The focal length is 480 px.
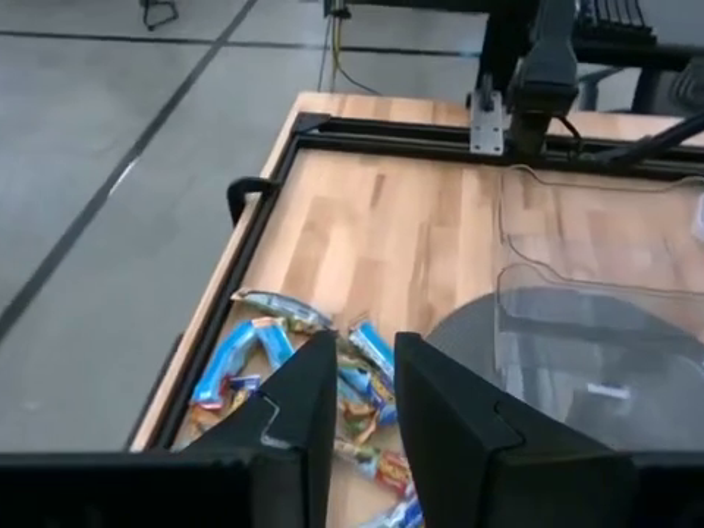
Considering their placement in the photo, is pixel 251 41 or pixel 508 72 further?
pixel 251 41

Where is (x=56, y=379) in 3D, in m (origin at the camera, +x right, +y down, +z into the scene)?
(-0.936, 0.365, 1.435)

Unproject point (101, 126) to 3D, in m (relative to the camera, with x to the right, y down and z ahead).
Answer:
(-1.276, -0.700, 2.343)

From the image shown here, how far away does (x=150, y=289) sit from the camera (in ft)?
5.458

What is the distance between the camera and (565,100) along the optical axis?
0.660m

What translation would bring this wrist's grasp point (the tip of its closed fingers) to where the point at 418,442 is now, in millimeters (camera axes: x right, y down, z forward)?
(8, 11, -26)

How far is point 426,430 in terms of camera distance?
0.080 metres

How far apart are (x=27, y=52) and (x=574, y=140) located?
3.418 meters

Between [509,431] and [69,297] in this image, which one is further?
[69,297]

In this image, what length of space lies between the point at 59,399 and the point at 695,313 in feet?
5.167

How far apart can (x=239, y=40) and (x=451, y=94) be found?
140.4 centimetres

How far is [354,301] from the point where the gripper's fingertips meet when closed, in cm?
48.4

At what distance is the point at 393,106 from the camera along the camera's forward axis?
88.2 centimetres

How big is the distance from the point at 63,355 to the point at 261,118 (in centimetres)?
144.2

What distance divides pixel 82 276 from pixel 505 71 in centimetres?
159.2

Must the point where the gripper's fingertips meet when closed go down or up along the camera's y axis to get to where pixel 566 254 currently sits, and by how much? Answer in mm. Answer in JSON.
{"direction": "up", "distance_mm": 32}

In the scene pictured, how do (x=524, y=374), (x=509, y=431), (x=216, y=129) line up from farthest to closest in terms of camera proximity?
(x=216, y=129) → (x=524, y=374) → (x=509, y=431)

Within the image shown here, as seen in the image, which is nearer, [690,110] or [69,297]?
[690,110]

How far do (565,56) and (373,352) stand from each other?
0.473 m

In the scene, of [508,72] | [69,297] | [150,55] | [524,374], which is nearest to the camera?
[524,374]

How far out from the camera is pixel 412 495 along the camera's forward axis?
43.2 cm

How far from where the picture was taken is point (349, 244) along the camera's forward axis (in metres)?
0.657

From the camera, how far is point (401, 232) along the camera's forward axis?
0.672 meters

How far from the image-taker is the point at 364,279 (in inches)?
24.26

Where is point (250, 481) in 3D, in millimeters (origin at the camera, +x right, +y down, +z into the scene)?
(-8, 16, 34)

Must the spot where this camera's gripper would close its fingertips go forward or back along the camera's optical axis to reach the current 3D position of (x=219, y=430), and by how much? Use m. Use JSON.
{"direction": "back", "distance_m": 0.047}

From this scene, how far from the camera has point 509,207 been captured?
0.702 metres
